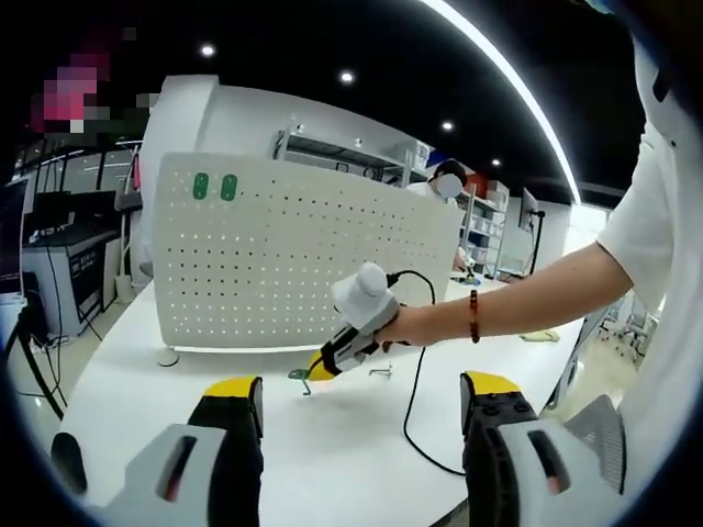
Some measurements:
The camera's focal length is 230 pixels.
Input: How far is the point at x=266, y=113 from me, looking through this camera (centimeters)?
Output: 222.6 cm
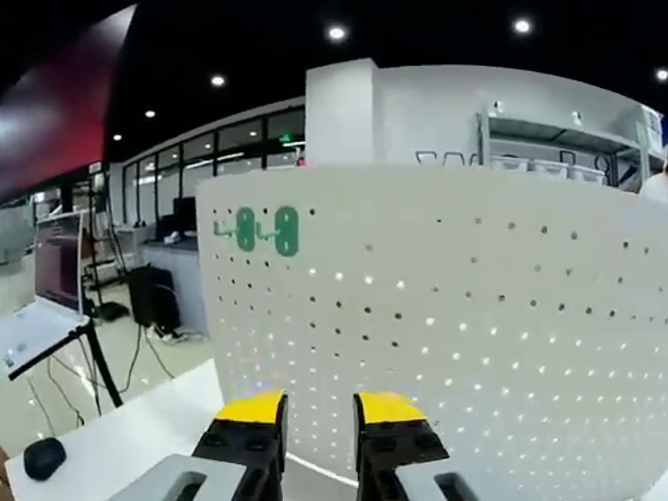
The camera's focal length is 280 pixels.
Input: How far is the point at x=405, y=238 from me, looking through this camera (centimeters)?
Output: 19.9 cm
